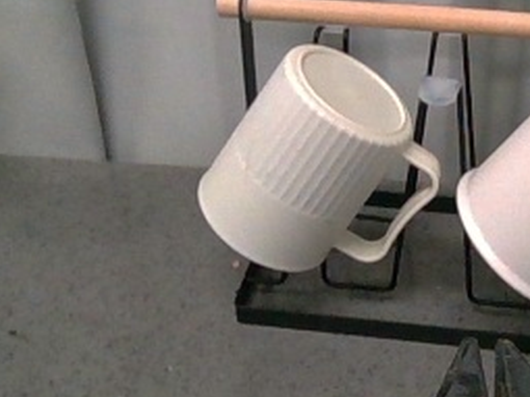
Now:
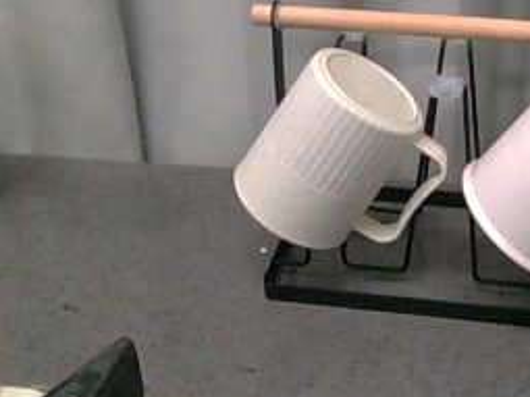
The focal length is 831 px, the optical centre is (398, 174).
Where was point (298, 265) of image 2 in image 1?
[273, 283]
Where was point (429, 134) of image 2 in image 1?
[418, 141]
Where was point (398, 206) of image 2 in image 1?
[385, 214]
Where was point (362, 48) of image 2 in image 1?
[343, 42]
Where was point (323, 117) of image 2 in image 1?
[297, 127]
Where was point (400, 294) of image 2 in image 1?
[386, 317]
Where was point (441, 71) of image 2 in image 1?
[432, 68]
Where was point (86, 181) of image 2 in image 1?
[41, 184]
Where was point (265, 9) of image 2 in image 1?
out of view
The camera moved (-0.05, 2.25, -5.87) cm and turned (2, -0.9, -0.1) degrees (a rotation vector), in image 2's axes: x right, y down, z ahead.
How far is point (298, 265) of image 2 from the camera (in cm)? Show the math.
Match in image 1: (273, 283)
Lens distortion: small
Corrected for the turn = (273, 283) rotated by (-2, 0.9, 0.1) degrees = (285, 312)
Disparity in y = 312 - 265 = 47 px
Pixels from centre = 312 - 174 = 138 px
Depth = (focal length * move down - pixels from centre * move ahead) / disparity = (831 * 2.25 - 138 * (-5.87)) / 47 = (1869.75 - (-810.06)) / 47 = 2679.81 / 47 = 57.0 cm
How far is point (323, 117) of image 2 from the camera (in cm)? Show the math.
Match in image 1: (297, 127)
Lens distortion: small
Corrected for the turn = (297, 127) rotated by (-2, 0.9, 0.1) degrees = (310, 156)
Disparity in y = 156 - 117 = 39 px
Pixels from centre = 156 - 174 = -18 px
Depth = (focal length * move down - pixels from centre * move ahead) / disparity = (831 * 2.25 - (-18) * (-5.87)) / 39 = (1869.75 - 105.66) / 39 = 1764.09 / 39 = 45.2 cm
